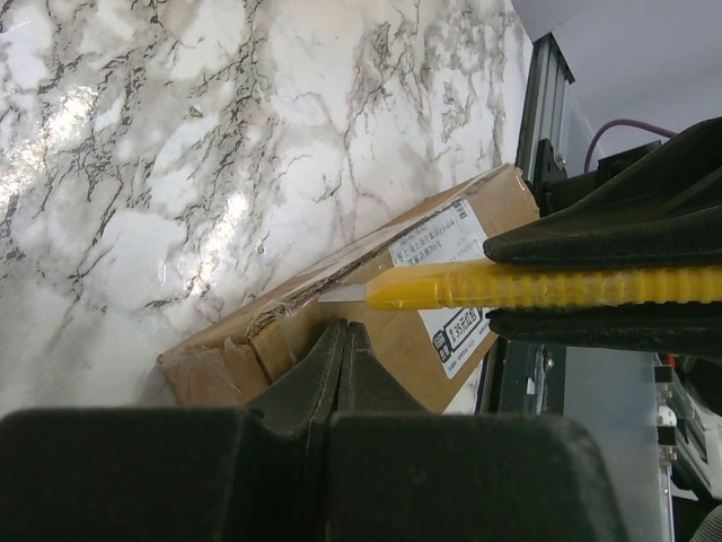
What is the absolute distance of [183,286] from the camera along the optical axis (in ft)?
0.614

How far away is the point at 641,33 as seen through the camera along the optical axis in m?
0.623

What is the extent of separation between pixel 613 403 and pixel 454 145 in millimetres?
431

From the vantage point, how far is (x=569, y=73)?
2.292 ft

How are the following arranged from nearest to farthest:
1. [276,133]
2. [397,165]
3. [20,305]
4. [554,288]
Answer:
[554,288] → [20,305] → [276,133] → [397,165]

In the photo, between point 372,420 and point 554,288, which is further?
point 554,288

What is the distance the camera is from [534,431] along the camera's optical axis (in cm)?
3.2

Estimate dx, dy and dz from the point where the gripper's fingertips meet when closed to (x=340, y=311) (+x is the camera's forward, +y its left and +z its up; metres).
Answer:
(0.001, 0.002, 0.007)

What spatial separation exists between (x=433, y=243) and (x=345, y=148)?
0.112 m

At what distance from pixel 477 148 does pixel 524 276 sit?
0.343 m

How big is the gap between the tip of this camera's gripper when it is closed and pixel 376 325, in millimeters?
18

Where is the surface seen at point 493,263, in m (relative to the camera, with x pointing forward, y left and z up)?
(0.116, -0.034, 0.003)

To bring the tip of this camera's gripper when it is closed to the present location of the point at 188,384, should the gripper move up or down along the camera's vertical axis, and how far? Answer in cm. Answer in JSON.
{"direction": "down", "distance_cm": 2.1}

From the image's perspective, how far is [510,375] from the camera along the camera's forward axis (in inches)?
15.40

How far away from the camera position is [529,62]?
0.585 m

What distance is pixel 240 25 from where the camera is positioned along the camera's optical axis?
234 mm

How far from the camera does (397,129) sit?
32.7cm

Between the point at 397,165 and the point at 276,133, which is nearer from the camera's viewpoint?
the point at 276,133

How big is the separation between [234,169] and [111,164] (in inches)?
2.22

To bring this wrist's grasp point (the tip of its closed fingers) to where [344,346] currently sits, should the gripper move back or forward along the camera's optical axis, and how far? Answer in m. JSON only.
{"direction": "back", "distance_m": 0.030}

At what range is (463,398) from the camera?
0.328 m

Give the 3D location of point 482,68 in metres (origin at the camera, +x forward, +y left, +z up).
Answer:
(0.463, -0.125, 0.219)

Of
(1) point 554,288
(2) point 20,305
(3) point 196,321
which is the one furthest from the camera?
(3) point 196,321

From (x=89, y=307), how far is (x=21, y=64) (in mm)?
90

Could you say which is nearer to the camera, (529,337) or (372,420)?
(372,420)

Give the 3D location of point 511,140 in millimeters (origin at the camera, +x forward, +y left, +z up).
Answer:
(488, -164, 150)

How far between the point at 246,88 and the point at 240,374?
0.162m
